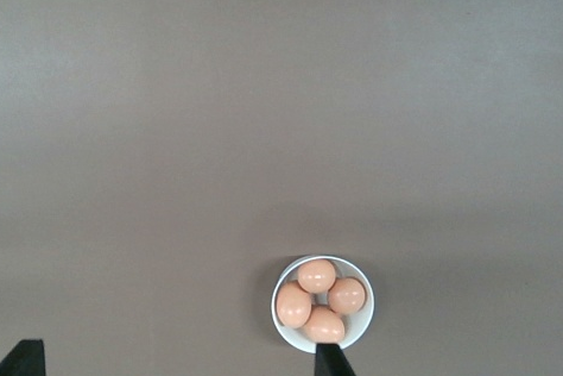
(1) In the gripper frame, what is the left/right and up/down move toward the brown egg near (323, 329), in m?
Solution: right 0.138 m and down 0.144 m
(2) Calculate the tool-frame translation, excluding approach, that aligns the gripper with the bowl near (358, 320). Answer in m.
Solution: right 0.182 m and down 0.140 m
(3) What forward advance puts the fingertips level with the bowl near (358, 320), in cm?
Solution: ~35.5 cm
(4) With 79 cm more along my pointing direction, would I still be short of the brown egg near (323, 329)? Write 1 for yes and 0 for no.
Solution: 0
